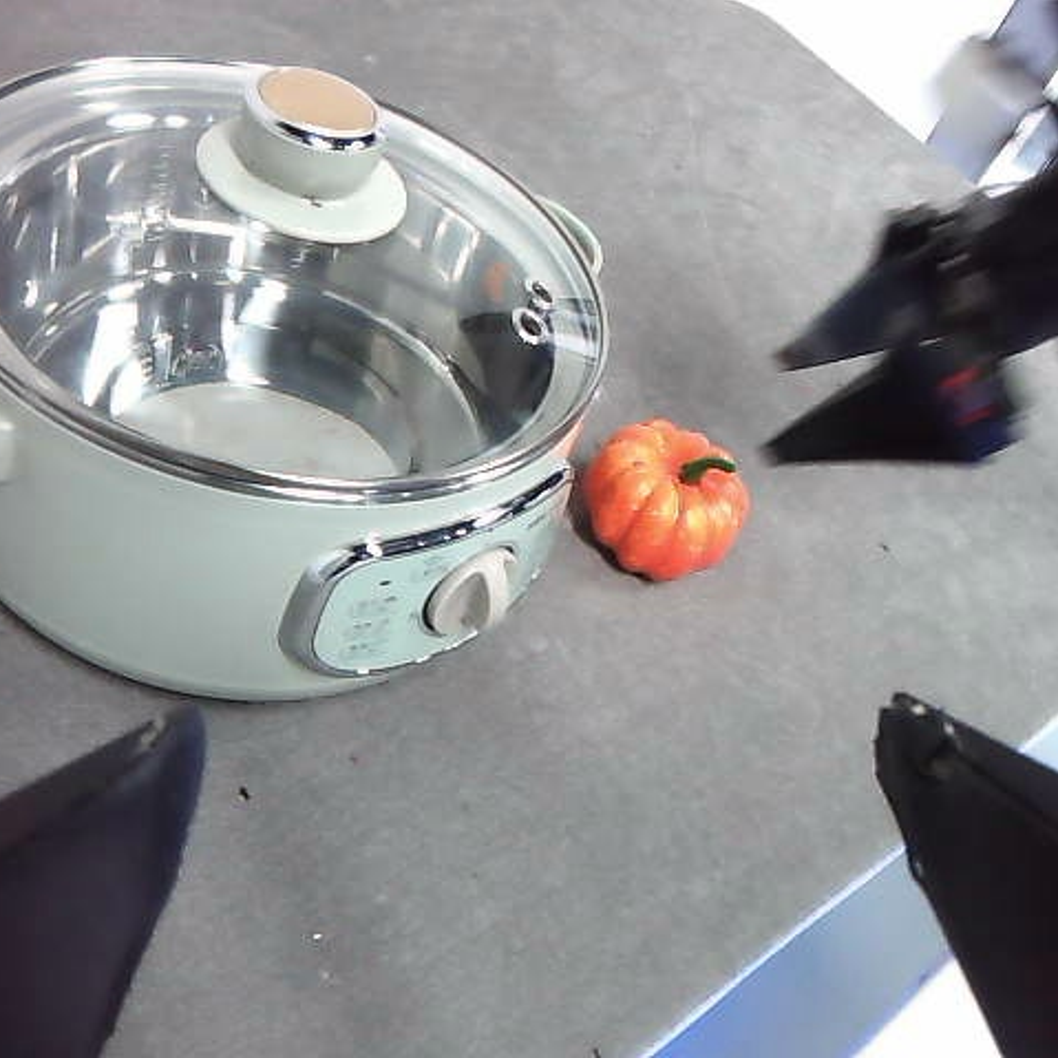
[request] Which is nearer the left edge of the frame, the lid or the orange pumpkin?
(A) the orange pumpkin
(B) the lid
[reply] B
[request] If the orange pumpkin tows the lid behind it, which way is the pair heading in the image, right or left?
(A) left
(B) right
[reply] B
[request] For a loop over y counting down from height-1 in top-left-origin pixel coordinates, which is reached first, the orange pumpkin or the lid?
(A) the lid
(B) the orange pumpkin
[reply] B
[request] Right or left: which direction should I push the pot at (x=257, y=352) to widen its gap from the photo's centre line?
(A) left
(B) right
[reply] A
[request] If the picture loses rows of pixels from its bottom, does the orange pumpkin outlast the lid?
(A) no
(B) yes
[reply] A
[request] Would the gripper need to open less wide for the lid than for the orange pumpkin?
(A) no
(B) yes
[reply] A
